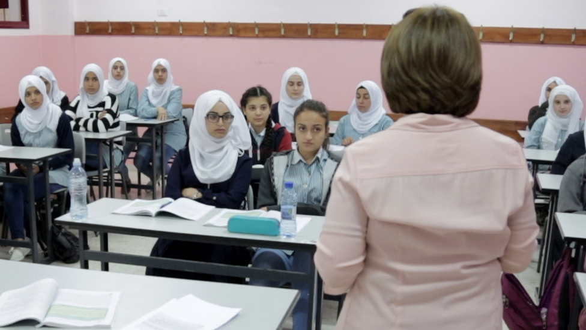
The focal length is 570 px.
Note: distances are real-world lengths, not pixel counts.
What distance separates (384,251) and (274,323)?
1.71ft

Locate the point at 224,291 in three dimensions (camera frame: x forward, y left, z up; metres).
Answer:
(1.76, 0.21, -0.39)

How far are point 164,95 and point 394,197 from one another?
528cm

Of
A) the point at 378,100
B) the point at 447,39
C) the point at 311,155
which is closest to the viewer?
the point at 447,39

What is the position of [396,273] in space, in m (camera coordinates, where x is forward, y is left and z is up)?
(1.18, -0.21, -0.22)

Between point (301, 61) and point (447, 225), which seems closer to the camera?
point (447, 225)

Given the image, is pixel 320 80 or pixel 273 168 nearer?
pixel 273 168

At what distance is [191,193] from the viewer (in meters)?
2.95

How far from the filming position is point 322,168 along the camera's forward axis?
2.90 meters

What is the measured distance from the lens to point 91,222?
2441 mm

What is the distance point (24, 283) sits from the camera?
5.93 ft

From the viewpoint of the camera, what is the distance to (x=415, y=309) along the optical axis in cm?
118

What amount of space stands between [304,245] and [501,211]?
116 cm

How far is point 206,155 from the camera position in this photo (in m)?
3.04

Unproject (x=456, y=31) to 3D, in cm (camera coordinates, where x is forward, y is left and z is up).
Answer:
(112, -32, 26)

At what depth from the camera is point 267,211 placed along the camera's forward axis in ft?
8.89

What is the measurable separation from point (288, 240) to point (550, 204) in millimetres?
2094

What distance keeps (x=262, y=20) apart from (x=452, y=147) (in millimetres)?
5756

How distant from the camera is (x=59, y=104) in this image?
5562mm

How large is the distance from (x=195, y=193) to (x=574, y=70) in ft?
15.6

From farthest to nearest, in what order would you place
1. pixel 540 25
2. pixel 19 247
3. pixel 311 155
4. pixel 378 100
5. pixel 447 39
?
pixel 540 25 → pixel 378 100 → pixel 19 247 → pixel 311 155 → pixel 447 39

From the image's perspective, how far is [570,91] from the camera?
5039 millimetres

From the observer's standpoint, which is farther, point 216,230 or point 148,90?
point 148,90
